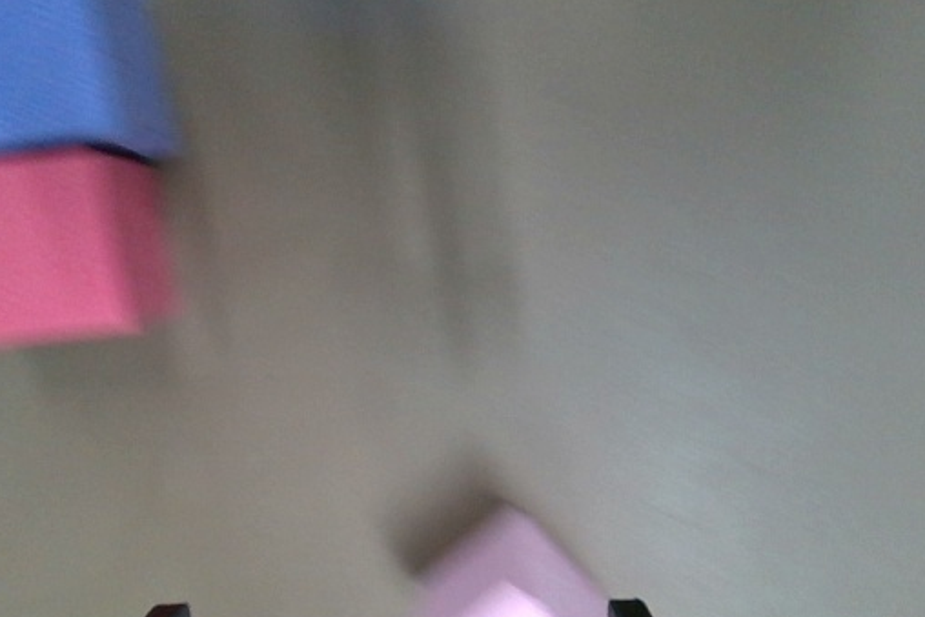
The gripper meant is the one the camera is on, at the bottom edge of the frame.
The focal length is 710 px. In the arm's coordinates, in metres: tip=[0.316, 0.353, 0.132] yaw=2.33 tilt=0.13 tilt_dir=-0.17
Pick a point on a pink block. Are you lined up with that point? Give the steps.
Pink block: at (40, 244)
Spot straight below the gripper: (452, 435)
Error right in the image ≈ -0.127 m
Error up in the image ≈ 0.084 m
Image right, in the arm's axes = (cos(yaw), sin(yaw)) = (cos(2.33), sin(2.33)) = (-0.688, 0.725)
Image up, in the arm's axes = (-sin(yaw), cos(yaw)) = (-0.725, -0.688)
Move = error right × image right + error up × image up = -0.127 × (-0.688, 0.725) + 0.084 × (-0.725, -0.688) = (0.026, -0.150) m
Goal = tip + move = (0.316, 0.353) + (0.026, -0.150) = (0.342, 0.203) m
Length of the move = √(0.026² + (-0.150)²) = 0.152 m
Lined up (within 0.02 m)? 0.152 ≥ 0.02, so no
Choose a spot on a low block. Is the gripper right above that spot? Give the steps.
Low block: at (26, 39)
Spot straight below the gripper: (452, 435)
Error right in the image ≈ -0.123 m
Error up in the image ≈ 0.146 m
Image right, in the arm's axes = (cos(yaw), sin(yaw)) = (cos(2.33), sin(2.33)) = (-0.688, 0.725)
Image up, in the arm's axes = (-sin(yaw), cos(yaw)) = (-0.725, -0.688)
Move = error right × image right + error up × image up = -0.123 × (-0.688, 0.725) + 0.146 × (-0.725, -0.688) = (-0.021, -0.190) m
Goal = tip + move = (0.316, 0.353) + (-0.021, -0.190) = (0.295, 0.163) m
Length of the move = √((-0.021)² + (-0.190)²) = 0.191 m
Lined up (within 0.02 m)? 0.191 ≥ 0.02, so no
